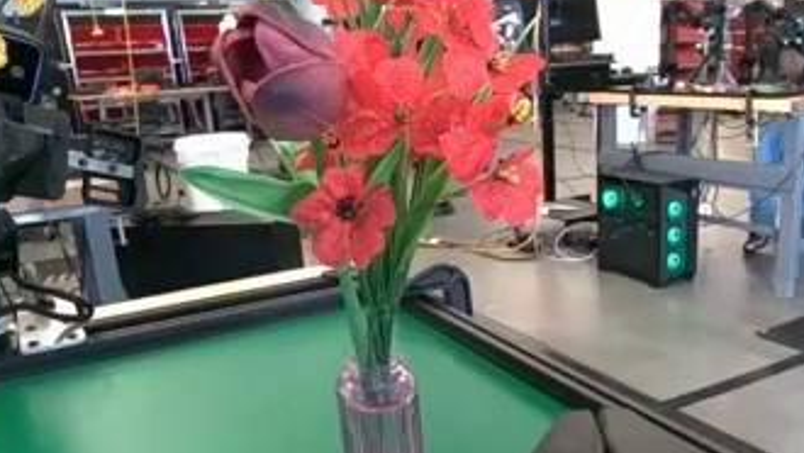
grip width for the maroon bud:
33 mm
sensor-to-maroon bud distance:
233 mm
